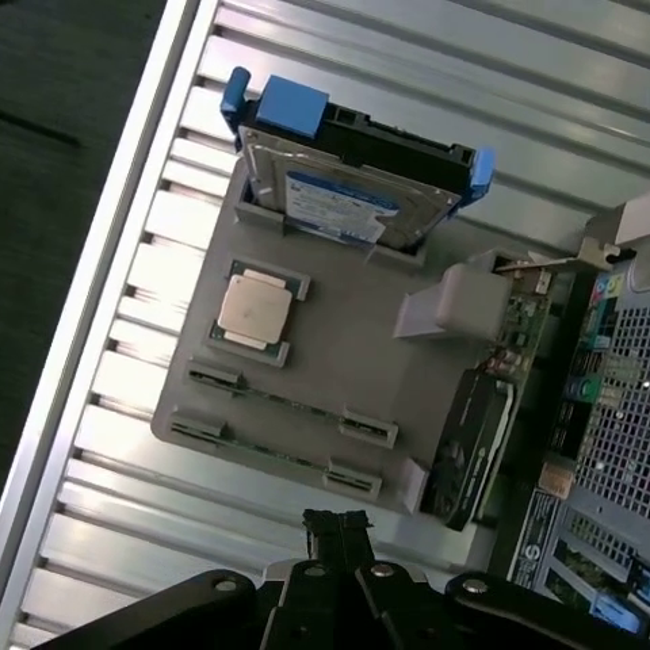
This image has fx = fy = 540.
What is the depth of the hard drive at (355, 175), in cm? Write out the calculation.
Actual size ≈ 10.5 cm
Edges: (236, 133), (456, 211)
Size in pixels = √((456 − 236)² + (211 − 133)²) = 233 px
Depth = focal length × actual size / size in pixels = 540 × 10.5 / 233 = 24.3 cm
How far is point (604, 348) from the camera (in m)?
0.333
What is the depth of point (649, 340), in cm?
29.3
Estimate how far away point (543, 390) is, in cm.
37.5
